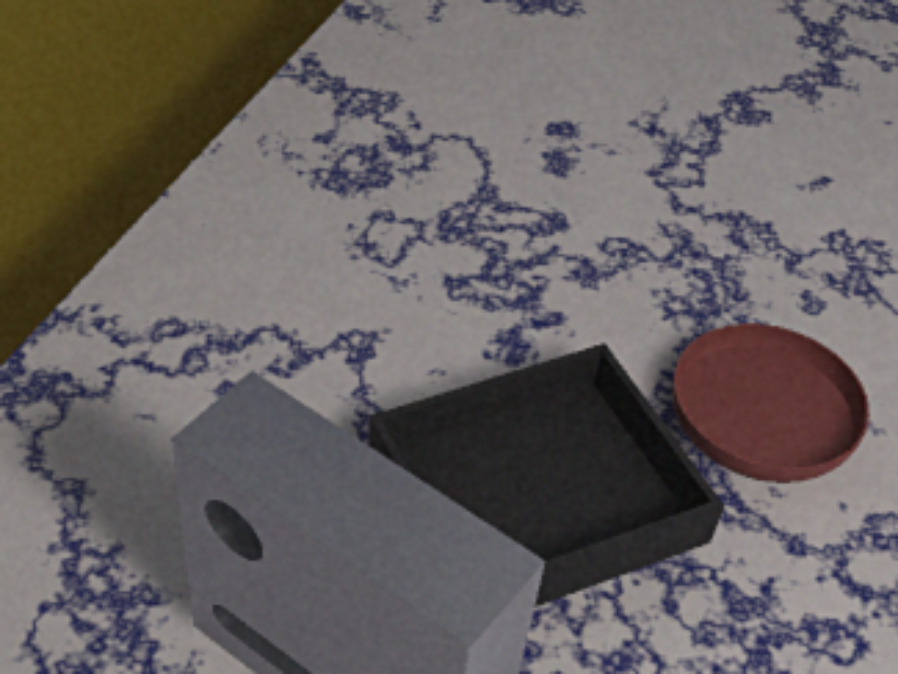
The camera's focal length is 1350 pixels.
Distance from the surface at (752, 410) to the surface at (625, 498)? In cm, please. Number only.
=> 12.3
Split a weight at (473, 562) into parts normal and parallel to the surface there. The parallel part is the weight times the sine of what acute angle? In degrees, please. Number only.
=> 0
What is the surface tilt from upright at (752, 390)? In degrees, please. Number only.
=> 90
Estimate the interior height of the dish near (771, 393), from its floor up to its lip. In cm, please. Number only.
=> 1.8
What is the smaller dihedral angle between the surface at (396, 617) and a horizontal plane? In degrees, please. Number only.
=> 89
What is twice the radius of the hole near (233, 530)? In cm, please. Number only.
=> 3.9
